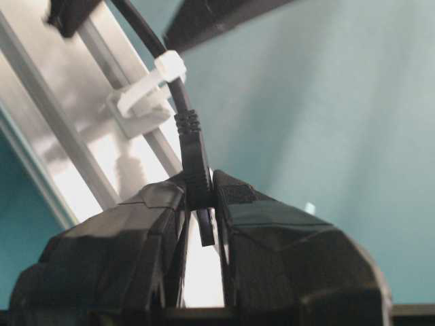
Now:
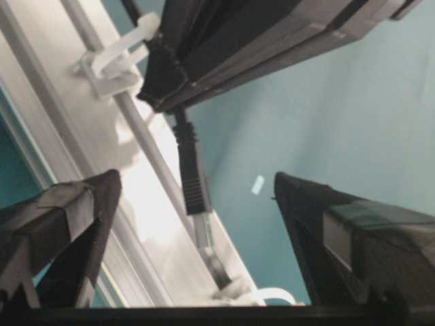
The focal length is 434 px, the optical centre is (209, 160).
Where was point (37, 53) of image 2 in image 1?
[57, 94]
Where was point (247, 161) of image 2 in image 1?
[293, 188]
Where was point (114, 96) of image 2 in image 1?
[145, 134]
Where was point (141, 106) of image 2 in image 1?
[175, 142]
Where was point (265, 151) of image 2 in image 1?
[312, 175]
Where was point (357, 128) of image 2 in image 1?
[411, 140]
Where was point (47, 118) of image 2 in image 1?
[72, 166]
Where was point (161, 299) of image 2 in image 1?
out of view
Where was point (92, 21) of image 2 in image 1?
[115, 52]
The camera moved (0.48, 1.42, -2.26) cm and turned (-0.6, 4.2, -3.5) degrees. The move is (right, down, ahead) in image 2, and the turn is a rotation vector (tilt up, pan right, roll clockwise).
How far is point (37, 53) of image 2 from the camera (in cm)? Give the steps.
Same point in image 1: (57, 94)
Lens distortion: small
Corrected for the turn = (57, 94) rotated by (0.6, -4.2, 3.5) degrees = (25, 77)
Parallax in y = 77 − 53 = 24 px
Pixels from centre = 77 − 160 = -83 px
Depth = (focal length × move down − pixels from centre × move ahead) / parallax = (434 × 1.42 − (-83) × (-2.26)) / 24 = (616.28 − 187.58) / 24 = 428.7 / 24 = 17.9 cm
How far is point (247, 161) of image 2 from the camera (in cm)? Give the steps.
Same point in image 1: (293, 188)
Lens distortion: small
Corrected for the turn = (293, 188) rotated by (0.6, -4.2, 3.5) degrees = (259, 187)
Parallax in y = 187 − 161 = 26 px
Pixels from centre = 187 − 160 = 27 px
Depth = (focal length × move down − pixels from centre × move ahead) / parallax = (434 × 1.42 − 27 × (-2.26)) / 26 = (616.28 − (-61.02)) / 26 = 677.3 / 26 = 26.0 cm
